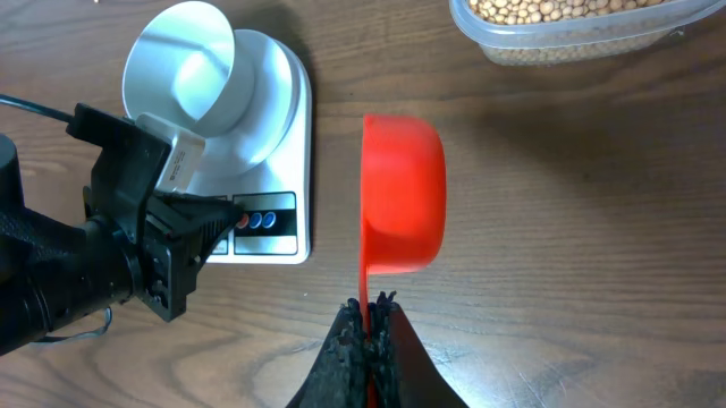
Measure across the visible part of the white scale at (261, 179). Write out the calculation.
Actual span ≈ 21.4 cm
Edge pixels: (248, 262), (250, 31)
Apparent span = √((250 - 248)² + (262 - 31)²) = 231 px
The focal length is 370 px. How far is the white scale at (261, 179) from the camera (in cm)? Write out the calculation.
Depth = focal length × actual span / apparent span = 370 × 21.4 / 231 = 34.3 cm
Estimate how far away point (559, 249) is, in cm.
26.2
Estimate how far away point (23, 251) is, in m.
0.178
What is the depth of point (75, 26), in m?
0.503
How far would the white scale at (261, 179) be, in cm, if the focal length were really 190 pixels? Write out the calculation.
Depth = focal length × actual span / apparent span = 190 × 21.4 / 231 = 17.6 cm
